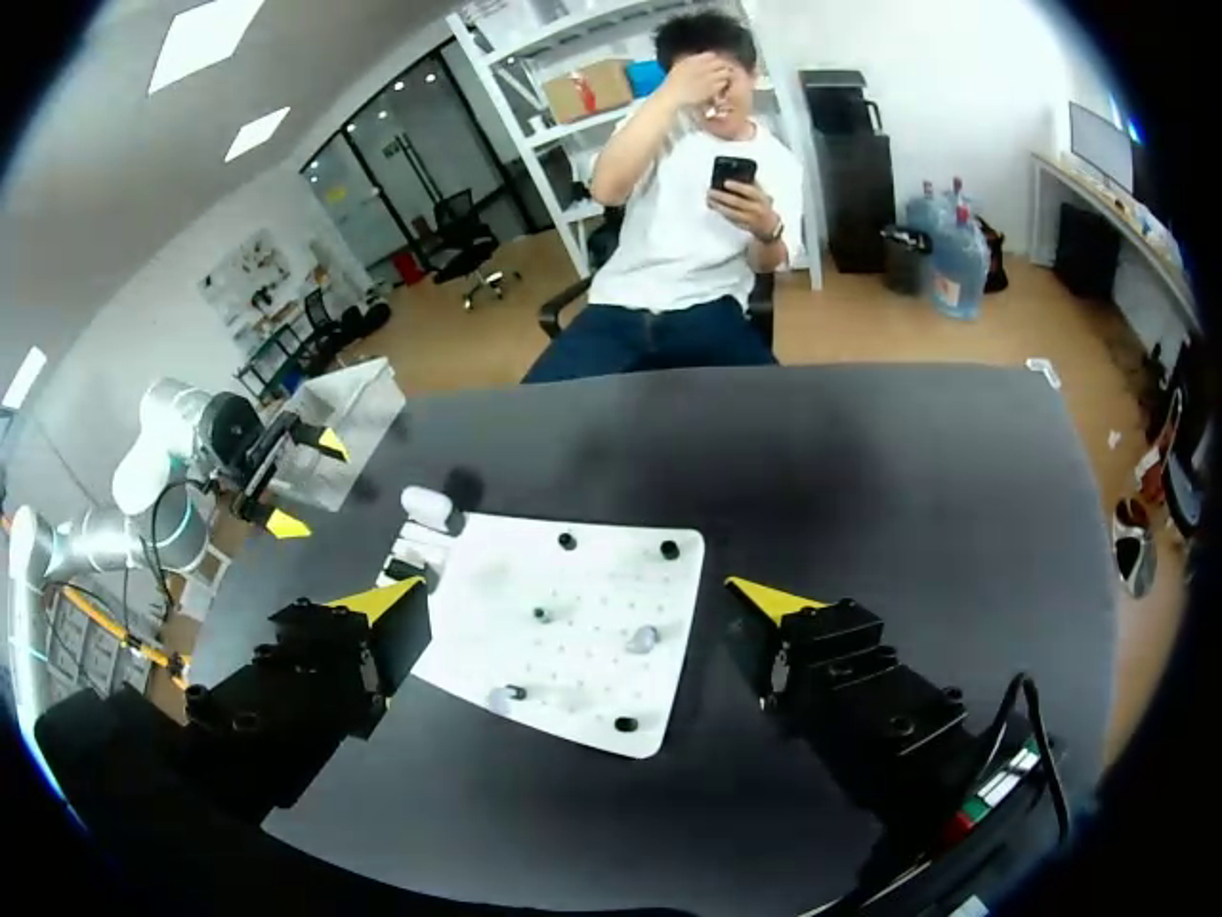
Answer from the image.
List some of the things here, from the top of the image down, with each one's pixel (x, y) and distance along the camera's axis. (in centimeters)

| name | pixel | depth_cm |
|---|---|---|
| white metal shelf | [554, 134] | 135.9 |
| black office chair | [459, 228] | 261.7 |
| black office chair | [327, 337] | 287.1 |
| white plastic bin | [361, 402] | 51.3 |
| white cylindrical part | [430, 509] | 33.6 |
| white perforated board | [577, 633] | 25.5 |

